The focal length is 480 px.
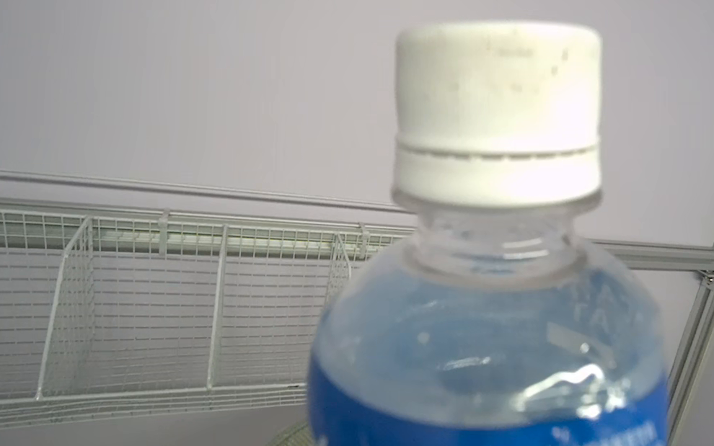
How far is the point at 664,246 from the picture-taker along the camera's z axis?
67.7 centimetres

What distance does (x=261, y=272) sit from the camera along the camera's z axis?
1.966 feet

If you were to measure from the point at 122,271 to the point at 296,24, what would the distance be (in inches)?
11.67

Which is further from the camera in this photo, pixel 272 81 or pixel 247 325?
pixel 247 325

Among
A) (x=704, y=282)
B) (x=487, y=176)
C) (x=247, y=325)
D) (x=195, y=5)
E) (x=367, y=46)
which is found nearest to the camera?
(x=487, y=176)

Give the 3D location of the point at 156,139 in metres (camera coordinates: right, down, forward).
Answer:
(-0.182, -0.075, 0.533)

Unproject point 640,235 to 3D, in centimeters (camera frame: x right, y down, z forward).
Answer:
(43.8, 1.9, 67.4)

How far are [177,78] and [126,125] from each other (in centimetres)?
6.1

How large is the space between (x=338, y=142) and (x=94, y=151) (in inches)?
8.72

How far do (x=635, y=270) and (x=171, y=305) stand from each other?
641 millimetres

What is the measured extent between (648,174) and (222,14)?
1.888ft

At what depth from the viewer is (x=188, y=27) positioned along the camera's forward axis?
50.8 cm

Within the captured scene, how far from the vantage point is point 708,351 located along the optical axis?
73.3 cm

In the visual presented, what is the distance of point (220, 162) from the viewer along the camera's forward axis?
54.9 cm

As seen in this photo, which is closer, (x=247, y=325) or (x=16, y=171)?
(x=16, y=171)

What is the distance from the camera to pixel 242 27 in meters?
0.514

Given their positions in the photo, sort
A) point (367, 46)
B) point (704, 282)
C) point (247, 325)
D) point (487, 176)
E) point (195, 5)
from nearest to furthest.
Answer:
point (487, 176)
point (195, 5)
point (367, 46)
point (247, 325)
point (704, 282)

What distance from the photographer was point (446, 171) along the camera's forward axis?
0.060 metres

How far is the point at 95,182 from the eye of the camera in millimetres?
535

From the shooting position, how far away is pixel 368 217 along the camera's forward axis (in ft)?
1.951

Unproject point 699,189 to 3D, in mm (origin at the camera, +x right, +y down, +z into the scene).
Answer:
(539, -50, 668)

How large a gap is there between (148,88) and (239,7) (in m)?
0.110

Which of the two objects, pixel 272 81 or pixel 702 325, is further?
pixel 702 325
